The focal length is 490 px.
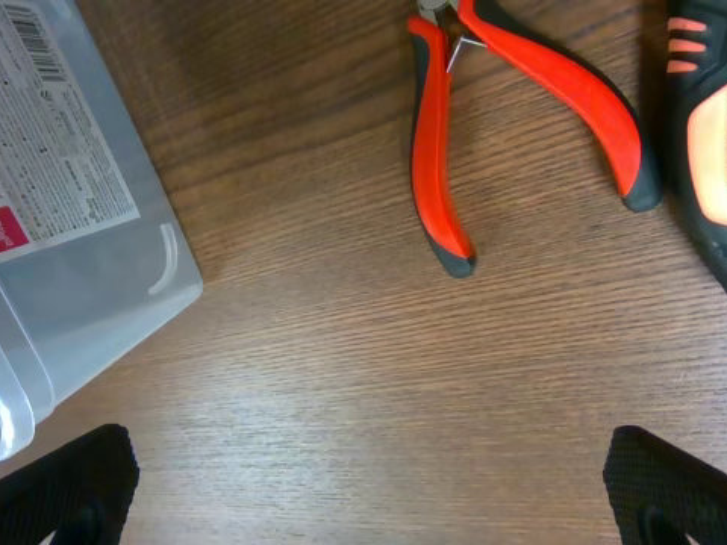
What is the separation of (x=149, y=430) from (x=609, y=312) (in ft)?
0.82

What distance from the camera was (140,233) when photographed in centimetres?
19.1

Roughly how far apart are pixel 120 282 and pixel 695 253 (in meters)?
0.19

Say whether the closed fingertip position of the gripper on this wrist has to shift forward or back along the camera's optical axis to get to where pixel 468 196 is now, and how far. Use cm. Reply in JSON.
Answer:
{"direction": "forward", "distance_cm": 7.3}

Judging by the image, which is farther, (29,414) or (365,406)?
(365,406)

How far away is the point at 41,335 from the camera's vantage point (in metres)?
0.15

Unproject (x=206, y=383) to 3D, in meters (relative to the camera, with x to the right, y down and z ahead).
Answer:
(-0.080, 0.057, 0.251)

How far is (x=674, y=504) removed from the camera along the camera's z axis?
7.4 cm

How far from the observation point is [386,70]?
0.16 m

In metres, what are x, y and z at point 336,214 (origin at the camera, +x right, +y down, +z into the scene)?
(-0.010, -0.022, 0.189)

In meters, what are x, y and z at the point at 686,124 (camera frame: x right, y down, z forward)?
(0.084, -0.038, 0.126)

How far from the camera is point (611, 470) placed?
94 millimetres

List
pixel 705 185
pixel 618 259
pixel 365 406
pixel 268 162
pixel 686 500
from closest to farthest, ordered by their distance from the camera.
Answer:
pixel 686 500
pixel 705 185
pixel 618 259
pixel 268 162
pixel 365 406

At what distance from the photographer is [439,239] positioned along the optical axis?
0.535ft

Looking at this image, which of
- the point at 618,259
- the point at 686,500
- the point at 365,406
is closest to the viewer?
the point at 686,500

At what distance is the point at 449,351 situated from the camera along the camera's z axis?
19.3cm

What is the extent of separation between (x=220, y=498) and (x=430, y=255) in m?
0.20

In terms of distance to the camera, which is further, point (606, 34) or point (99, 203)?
point (99, 203)

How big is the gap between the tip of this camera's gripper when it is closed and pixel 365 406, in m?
0.13

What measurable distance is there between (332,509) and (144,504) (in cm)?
14.3

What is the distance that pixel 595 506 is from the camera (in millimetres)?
193

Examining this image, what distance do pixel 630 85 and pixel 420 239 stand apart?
0.267 feet

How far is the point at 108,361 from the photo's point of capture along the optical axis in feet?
0.57

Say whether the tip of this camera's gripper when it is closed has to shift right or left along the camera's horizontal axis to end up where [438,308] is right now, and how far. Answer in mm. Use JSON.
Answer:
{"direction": "right", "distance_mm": 28}

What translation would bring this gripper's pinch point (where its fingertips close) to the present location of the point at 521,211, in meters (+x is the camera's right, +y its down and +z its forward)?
(0.052, -0.055, 0.069)

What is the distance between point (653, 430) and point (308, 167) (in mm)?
158

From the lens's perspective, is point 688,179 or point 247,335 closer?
point 688,179
